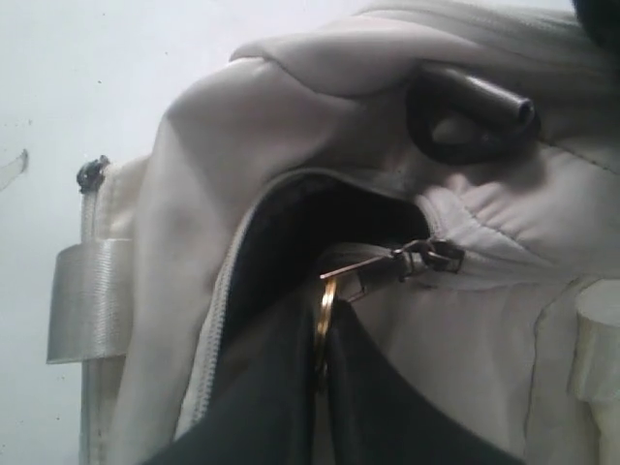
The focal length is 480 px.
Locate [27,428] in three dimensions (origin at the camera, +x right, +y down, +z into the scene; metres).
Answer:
(-0.163, 0.125, 0.279)

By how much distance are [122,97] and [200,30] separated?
7.4 cm

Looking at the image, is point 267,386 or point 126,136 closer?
point 267,386

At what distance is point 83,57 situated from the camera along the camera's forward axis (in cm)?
33.8

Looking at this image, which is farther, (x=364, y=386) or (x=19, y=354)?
(x=19, y=354)

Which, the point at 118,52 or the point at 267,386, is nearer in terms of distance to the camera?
the point at 267,386

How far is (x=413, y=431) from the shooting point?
0.065m

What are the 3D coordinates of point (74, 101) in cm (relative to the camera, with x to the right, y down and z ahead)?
(-16.1, -7.6, 32.9)

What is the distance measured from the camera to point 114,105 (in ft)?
1.084

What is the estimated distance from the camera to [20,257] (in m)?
0.303

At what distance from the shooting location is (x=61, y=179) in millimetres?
316

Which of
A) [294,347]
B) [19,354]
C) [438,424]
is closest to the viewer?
[438,424]

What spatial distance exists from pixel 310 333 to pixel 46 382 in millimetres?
252

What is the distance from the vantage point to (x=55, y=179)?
316 millimetres

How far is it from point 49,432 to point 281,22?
30.7 centimetres

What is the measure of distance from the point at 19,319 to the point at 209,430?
28.0cm

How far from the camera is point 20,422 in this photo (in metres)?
0.280

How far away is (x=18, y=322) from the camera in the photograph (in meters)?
0.293

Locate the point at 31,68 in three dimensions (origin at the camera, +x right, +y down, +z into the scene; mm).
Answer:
(-191, -100, 333)

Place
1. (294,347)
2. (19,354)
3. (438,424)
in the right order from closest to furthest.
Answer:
1. (438,424)
2. (294,347)
3. (19,354)

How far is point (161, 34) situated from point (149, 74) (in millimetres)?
32

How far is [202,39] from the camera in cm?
34.7
